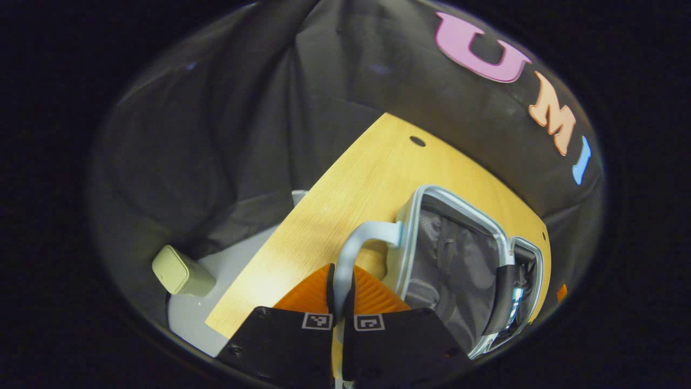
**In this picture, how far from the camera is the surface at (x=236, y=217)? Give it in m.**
roughly 0.662 m

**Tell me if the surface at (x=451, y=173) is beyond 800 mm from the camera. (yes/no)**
no

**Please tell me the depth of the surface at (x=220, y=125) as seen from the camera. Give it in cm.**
roughly 36.0 cm

